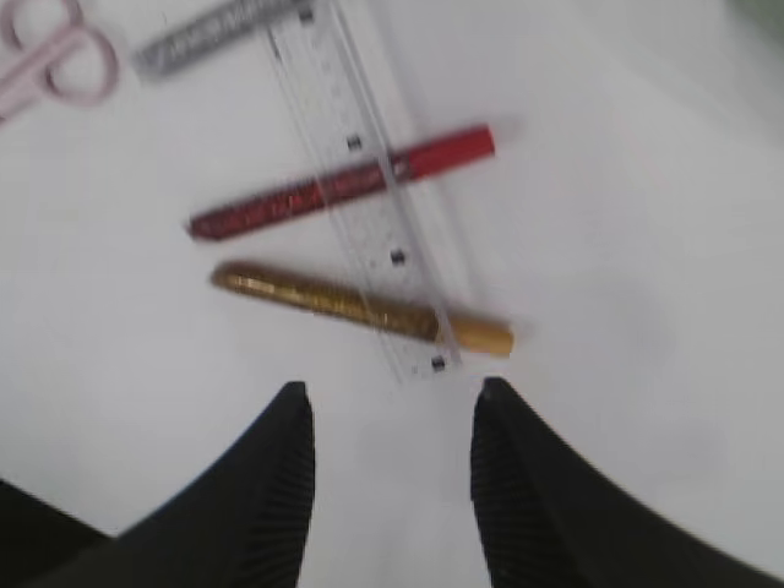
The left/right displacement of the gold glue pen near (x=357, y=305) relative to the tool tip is 1 centimetre to the left.
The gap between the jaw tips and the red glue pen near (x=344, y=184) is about 13 centimetres.
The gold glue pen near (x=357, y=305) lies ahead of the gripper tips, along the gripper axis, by 12 centimetres.
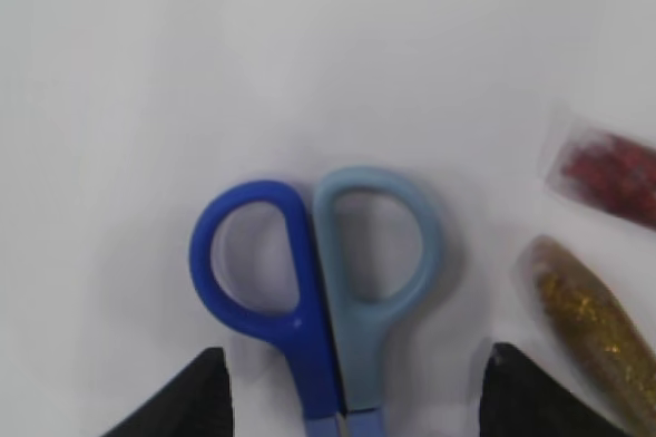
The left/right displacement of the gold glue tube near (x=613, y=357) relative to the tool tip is 5 centimetres to the right.
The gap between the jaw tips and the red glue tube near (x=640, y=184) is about 7 centimetres.
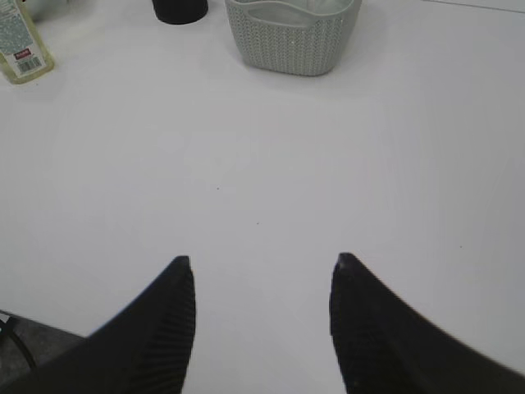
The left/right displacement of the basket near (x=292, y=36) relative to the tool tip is 4 centimetres to the right.
